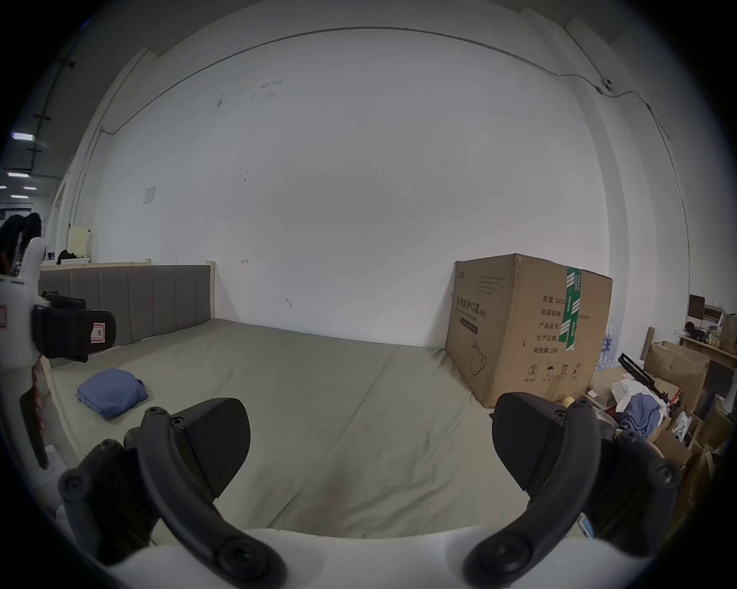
What's the depth of the point at <303, 481> in this frame, in mm? Just the number.
292
The point at <346, 135> is how far from the camera, in mm? Just the number.
1098
Tell me how far into the scene the point at <258, 209> sits, measured from the camera. (Unit: mm) Just the number.
1183
